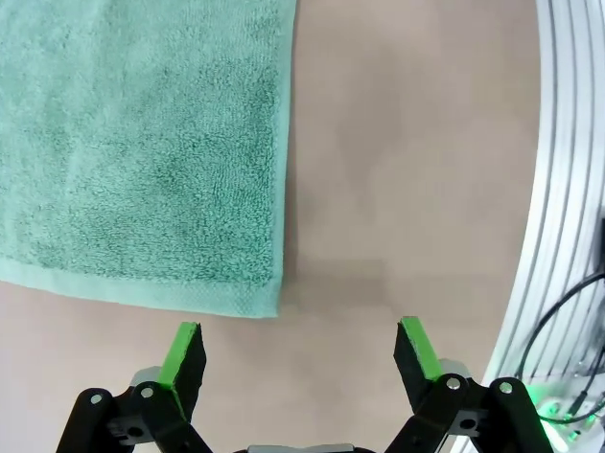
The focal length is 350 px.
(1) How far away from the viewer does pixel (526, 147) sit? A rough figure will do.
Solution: About 16 cm
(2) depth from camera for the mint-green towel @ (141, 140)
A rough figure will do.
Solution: About 18 cm
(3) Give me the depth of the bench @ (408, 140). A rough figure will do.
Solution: About 17 cm
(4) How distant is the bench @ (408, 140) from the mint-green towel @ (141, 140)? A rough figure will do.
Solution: About 14 cm
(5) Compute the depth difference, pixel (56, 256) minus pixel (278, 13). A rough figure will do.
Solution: About 4 cm
